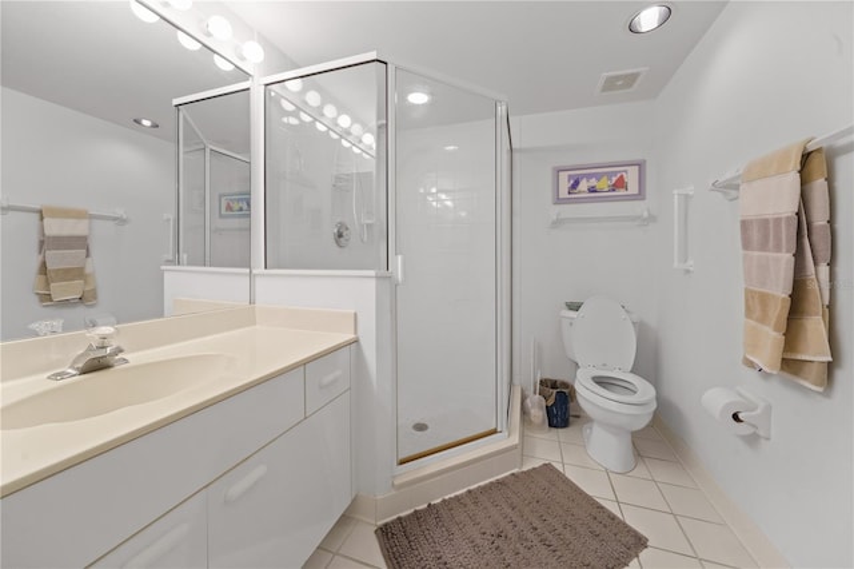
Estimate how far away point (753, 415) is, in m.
1.264
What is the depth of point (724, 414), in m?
1.314
